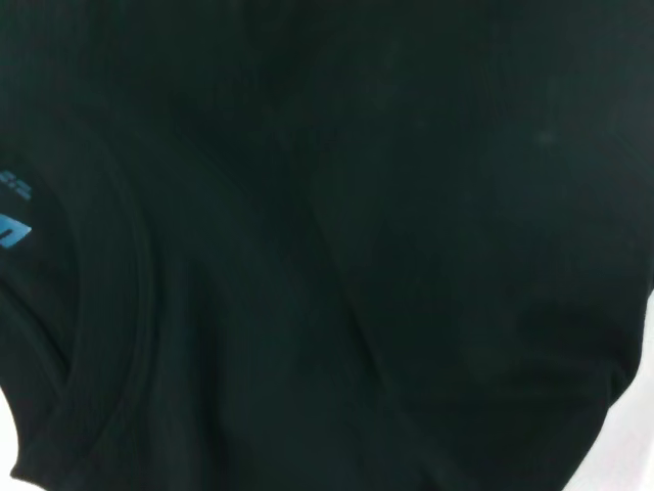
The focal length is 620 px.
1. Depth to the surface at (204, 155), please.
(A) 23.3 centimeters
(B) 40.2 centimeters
(A) 23.3 centimeters
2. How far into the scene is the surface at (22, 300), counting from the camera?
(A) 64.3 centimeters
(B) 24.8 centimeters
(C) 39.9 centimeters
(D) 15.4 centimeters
(B) 24.8 centimeters
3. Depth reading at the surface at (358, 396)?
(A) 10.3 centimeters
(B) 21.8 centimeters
(B) 21.8 centimeters
